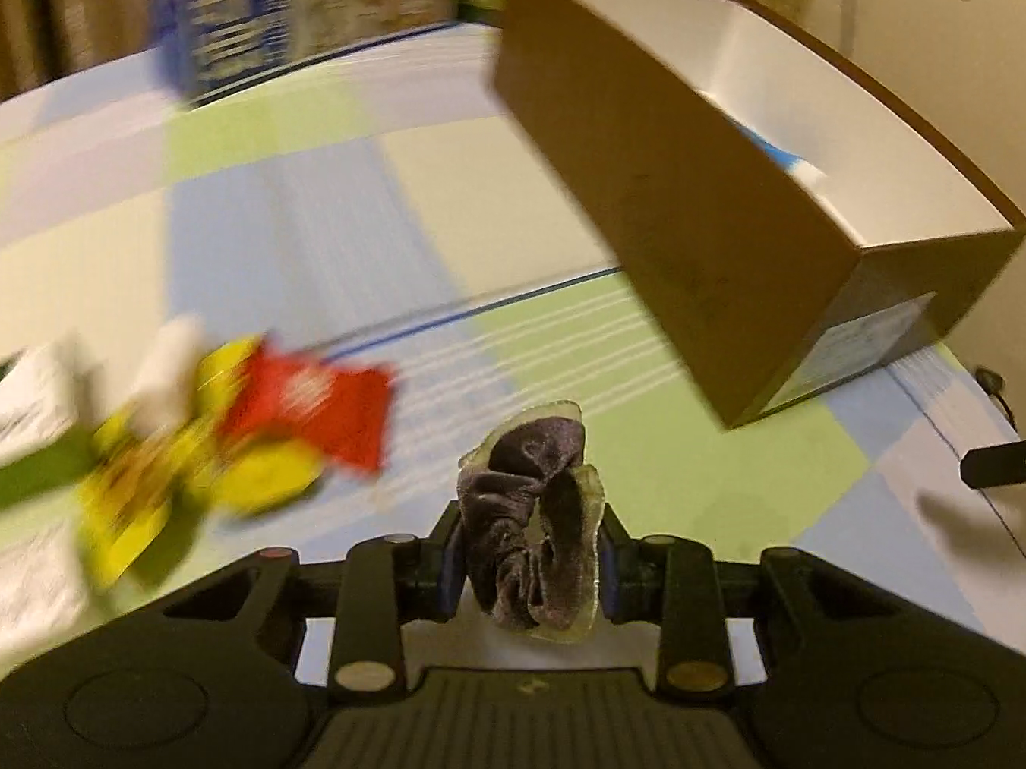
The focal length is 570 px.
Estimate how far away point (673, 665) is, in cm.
6.3
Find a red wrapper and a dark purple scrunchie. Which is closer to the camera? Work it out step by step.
Red wrapper: at (328, 407), depth ≈ 21.1 cm
Dark purple scrunchie: at (527, 582), depth ≈ 13.2 cm
Depths: 13.2 < 21.1
Closer to the camera: dark purple scrunchie
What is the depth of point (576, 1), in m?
0.276
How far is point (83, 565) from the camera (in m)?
0.147
